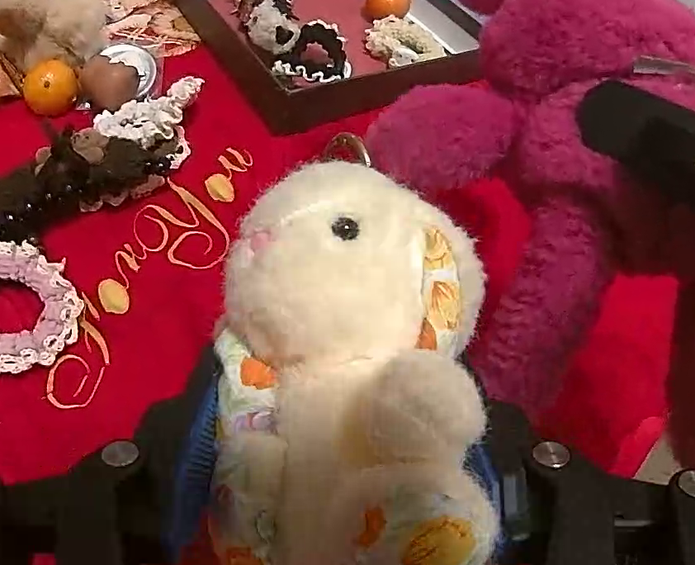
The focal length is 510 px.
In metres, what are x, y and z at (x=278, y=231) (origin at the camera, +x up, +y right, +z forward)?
(0.010, -0.014, 0.098)

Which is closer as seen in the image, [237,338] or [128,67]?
[237,338]

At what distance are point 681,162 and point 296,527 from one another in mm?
102

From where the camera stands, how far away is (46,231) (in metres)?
0.239

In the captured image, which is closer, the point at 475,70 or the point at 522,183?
the point at 522,183

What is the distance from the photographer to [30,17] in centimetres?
25.3

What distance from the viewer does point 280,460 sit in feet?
0.284

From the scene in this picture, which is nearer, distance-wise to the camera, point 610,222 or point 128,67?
point 610,222

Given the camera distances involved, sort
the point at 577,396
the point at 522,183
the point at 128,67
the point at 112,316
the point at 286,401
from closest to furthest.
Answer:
the point at 286,401 → the point at 522,183 → the point at 112,316 → the point at 577,396 → the point at 128,67

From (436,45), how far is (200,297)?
0.952 feet

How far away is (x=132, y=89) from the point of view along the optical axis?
291 mm

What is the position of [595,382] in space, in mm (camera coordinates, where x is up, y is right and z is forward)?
(-62, 144, 268)

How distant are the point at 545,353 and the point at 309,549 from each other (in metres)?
0.066

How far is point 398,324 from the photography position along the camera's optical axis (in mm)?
97

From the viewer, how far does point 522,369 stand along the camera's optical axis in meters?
0.110

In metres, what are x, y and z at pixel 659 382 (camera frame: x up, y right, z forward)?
(-0.070, 0.200, 0.279)

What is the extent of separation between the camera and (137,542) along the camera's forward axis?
0.067 m

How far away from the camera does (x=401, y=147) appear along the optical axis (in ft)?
0.381

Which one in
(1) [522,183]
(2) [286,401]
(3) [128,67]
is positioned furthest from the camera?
(3) [128,67]

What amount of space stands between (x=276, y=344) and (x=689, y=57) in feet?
0.393

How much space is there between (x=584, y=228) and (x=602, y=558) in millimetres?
73

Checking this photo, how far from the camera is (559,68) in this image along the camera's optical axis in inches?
4.33

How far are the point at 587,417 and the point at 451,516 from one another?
225mm
